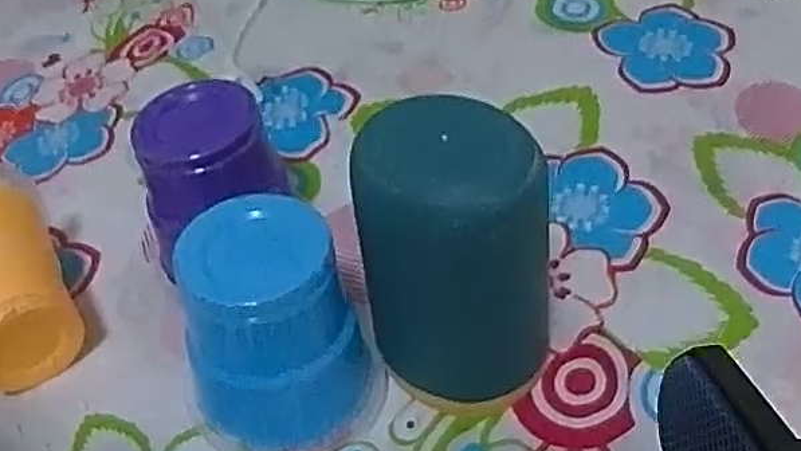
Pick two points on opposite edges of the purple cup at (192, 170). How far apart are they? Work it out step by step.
Real size ~ 5.2 cm
Opposite edges: (146, 189), (268, 141)
Size in pixels = sqrt((268 - 146)**2 + (189 - 141)**2) = 131 px
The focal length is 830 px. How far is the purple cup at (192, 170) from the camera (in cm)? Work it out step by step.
Distance from the camera = focal length * real size / size in pixels = 830 * 5.2 / 131 = 32.9 cm
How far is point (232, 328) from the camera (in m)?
0.251
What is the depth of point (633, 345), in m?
0.295
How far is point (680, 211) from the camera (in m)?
0.344
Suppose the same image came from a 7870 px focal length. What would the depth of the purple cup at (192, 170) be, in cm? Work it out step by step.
Distance from the camera = focal length * real size / size in pixels = 7870 * 5.2 / 131 = 312.4 cm
